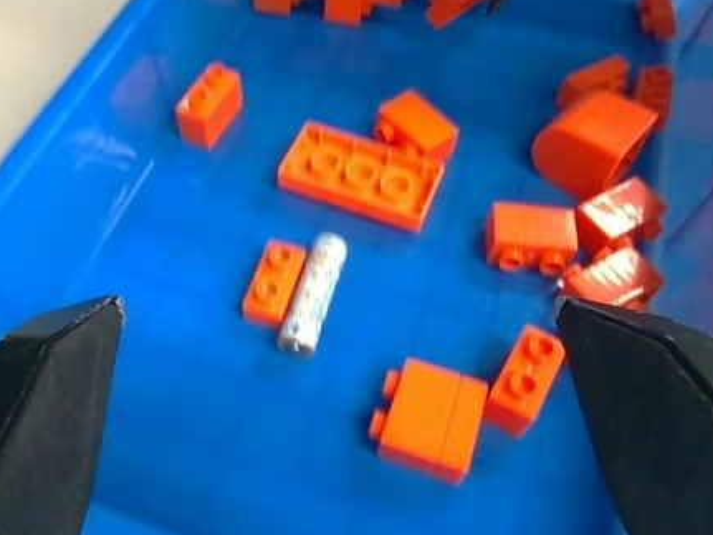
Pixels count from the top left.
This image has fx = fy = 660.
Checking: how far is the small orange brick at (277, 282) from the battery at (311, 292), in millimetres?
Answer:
About 12 mm
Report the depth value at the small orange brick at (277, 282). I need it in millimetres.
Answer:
About 225 mm
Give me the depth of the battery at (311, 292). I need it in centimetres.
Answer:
About 22.3 cm
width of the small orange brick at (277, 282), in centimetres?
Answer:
About 1.5 cm
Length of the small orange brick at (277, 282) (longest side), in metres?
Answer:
About 0.030 m
